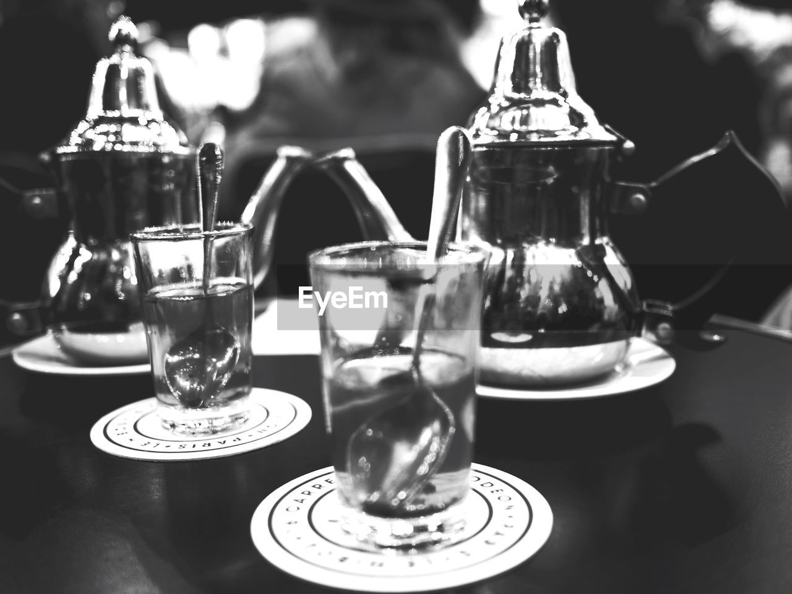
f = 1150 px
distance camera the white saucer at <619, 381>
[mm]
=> 524
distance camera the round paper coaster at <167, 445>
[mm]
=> 458
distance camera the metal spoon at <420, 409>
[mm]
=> 376
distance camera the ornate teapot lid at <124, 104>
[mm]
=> 578
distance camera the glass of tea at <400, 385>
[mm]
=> 375
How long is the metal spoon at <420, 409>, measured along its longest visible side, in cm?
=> 12.8
